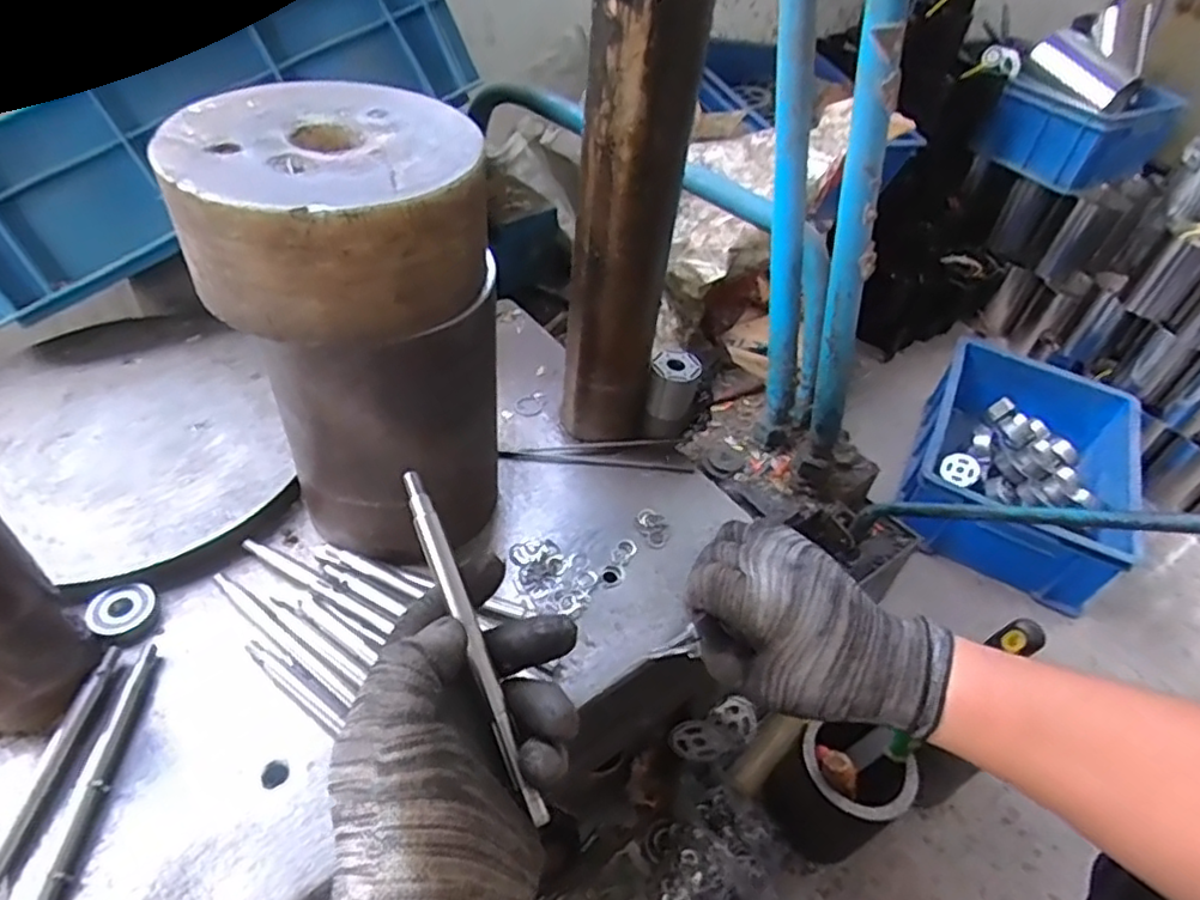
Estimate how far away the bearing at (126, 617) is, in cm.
42.6
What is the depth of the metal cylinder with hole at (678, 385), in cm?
56.0
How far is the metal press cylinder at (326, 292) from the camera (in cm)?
42.4
